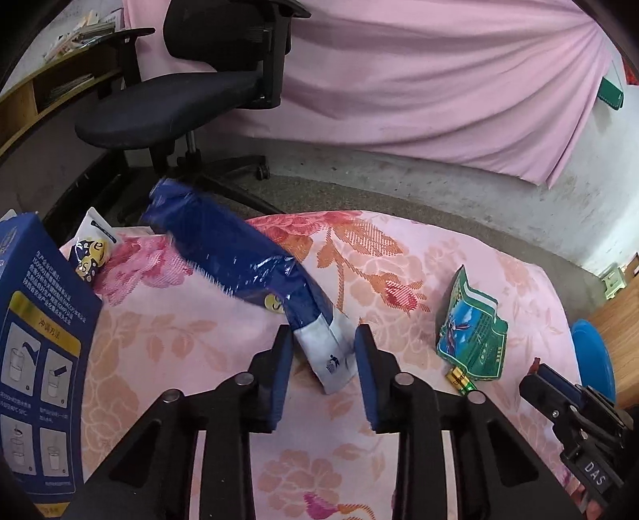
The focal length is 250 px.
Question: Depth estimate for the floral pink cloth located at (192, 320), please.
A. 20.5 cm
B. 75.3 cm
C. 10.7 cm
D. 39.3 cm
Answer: C

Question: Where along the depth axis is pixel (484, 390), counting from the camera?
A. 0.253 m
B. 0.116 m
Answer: B

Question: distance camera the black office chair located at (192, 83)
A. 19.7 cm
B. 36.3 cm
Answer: B

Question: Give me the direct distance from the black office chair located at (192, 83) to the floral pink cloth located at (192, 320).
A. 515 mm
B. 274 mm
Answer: A

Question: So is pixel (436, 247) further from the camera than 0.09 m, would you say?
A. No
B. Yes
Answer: B

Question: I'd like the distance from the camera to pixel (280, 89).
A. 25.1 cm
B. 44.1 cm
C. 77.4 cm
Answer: B

